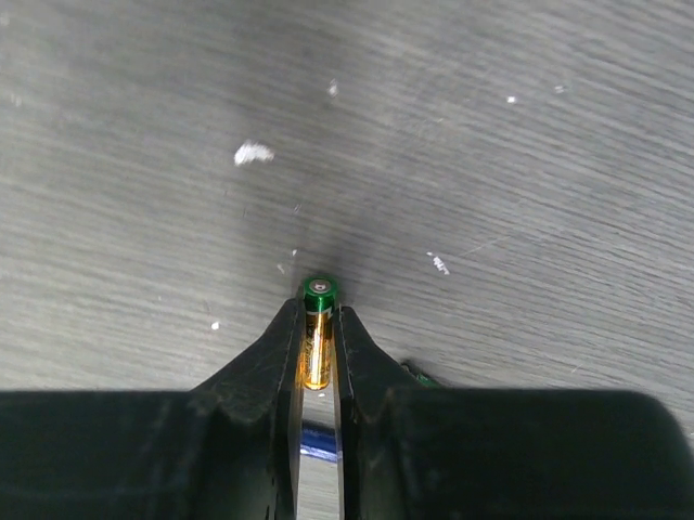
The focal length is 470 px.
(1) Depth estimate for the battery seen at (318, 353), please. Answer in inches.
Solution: about 6 in
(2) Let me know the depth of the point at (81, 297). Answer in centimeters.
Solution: about 15 cm
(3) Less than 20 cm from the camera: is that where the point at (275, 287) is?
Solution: yes
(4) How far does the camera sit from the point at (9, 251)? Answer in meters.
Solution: about 0.14 m
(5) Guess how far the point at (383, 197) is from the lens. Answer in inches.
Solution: about 5 in
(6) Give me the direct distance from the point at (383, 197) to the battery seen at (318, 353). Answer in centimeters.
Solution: about 5 cm
